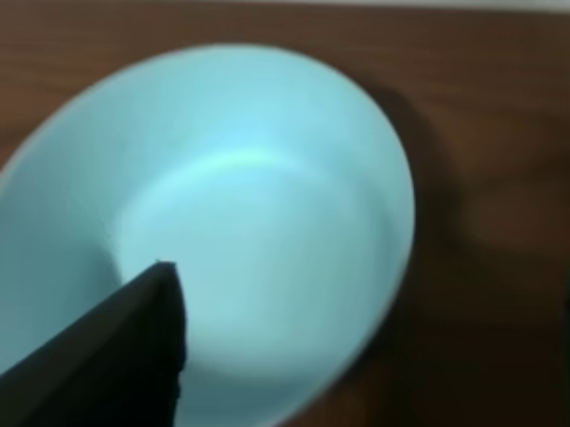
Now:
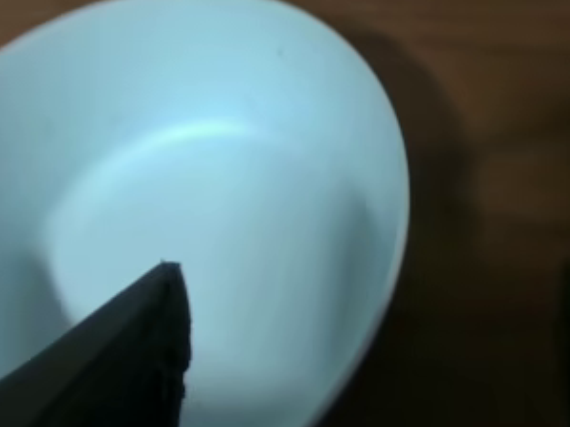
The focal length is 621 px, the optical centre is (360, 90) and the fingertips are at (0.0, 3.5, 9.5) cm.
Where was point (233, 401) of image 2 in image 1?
[266, 372]
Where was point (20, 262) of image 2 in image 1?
[95, 254]
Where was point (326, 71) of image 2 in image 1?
[353, 121]
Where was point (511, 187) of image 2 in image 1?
[494, 222]
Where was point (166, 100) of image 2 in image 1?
[220, 131]
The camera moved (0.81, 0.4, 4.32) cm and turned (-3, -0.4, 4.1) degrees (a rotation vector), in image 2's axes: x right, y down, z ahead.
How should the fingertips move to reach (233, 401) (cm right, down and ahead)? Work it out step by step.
Same point in image 1: (266, 372)
Lens distortion: small
Corrected for the turn = (266, 372) rotated by (3, 0.4, -4.1) degrees = (291, 339)
Disparity in y = 339 - 401 = -62 px
Pixels from centre = 339 - 90 = 249 px
Depth = (focal length * move down - pixels from centre * move ahead) / disparity = (621 * 0.4 - 249 * 4.32) / (-62) = (248.4 - 1075.68) / (-62) = -827.28 / (-62) = 13.3 cm
Right of the camera = (x - centre x) * depth / focal length = (233 - 360) * 13.3 / 621 = -2.7 cm
Down from the camera = (y - centre y) * depth / focal length = (401 - 90) * 13.3 / 621 = 6.7 cm
From the fingertips = (right, down, depth) - fingertips = (-2.7, 6.7, 13.3) - (0.0, 3.5, 9.5) = (-2.7, 3.2, 3.8) cm
Between the fingers? no
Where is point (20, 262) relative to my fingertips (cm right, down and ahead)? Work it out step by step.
Same point in image 1: (95, 254)
Lens distortion: small
Corrected for the turn = (95, 254) rotated by (3, 0.4, -4.1) degrees = (115, 237)
Disparity in x = 115 - 20 = 95 px
Pixels from centre = 115 - 360 = -245 px
Depth = (focal length * move right - pixels from centre * move ahead) / disparity = (621 * 0.81 - (-245) * 4.32) / 95 = (503.01 - (-1058.4)) / 95 = 1561.41 / 95 = 16.4 cm
Right of the camera = (x - centre x) * depth / focal length = (20 - 360) * 16.4 / 621 = -9.0 cm
Down from the camera = (y - centre y) * depth / focal length = (262 - 90) * 16.4 / 621 = 4.5 cm
From the fingertips = (right, down, depth) - fingertips = (-9.0, 4.5, 16.4) - (0.0, 3.5, 9.5) = (-9.0, 1.0, 6.9) cm
Between the fingers? no
